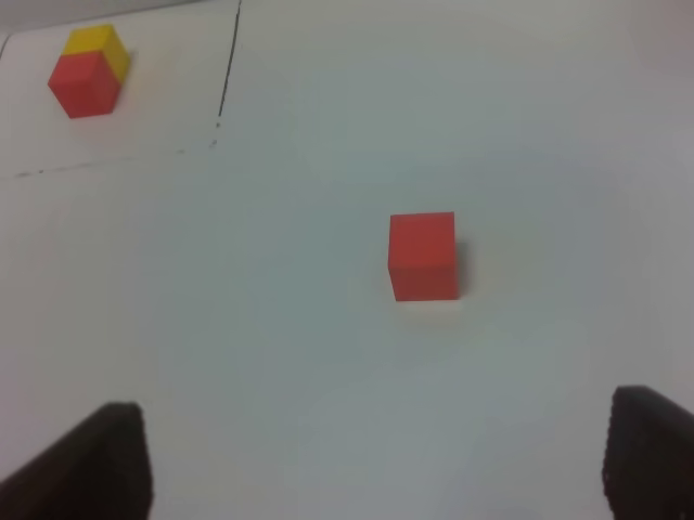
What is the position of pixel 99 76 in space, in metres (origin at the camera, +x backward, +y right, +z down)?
(-0.587, -0.220, -0.163)

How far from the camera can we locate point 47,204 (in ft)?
1.768

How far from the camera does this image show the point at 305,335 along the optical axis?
42.2 cm

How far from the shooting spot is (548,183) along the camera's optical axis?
46.8cm

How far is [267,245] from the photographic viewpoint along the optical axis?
0.474m

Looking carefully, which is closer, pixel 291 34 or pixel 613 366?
pixel 613 366

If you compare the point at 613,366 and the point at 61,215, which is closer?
the point at 613,366

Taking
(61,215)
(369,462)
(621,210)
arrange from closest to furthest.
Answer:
(369,462)
(621,210)
(61,215)

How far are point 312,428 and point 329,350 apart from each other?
5.2 centimetres

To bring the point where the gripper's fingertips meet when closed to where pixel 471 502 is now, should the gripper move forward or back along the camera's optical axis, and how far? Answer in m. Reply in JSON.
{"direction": "forward", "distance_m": 0.223}

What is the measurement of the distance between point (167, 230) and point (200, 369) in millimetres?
130

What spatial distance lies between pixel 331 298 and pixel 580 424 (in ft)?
0.555

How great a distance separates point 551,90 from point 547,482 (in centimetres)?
31.5

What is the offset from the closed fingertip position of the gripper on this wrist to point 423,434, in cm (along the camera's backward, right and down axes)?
(-24.9, 3.9, 6.7)

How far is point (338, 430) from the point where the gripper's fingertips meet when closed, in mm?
267

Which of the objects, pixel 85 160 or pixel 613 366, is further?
pixel 85 160

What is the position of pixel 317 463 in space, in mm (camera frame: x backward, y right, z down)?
(-369, -18, 113)

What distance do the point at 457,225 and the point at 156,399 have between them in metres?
0.227

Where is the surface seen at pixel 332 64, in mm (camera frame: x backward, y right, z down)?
(-595, -15, -177)

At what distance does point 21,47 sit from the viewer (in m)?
0.701

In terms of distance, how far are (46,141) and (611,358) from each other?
1.625ft

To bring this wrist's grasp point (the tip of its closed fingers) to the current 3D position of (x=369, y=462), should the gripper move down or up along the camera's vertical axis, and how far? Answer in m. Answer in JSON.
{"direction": "down", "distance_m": 0.081}

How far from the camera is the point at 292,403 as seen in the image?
0.394 meters

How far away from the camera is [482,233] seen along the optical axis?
0.450m

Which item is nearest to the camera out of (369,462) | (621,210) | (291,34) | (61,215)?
(369,462)

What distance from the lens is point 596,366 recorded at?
0.378 m

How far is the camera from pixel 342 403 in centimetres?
38.9
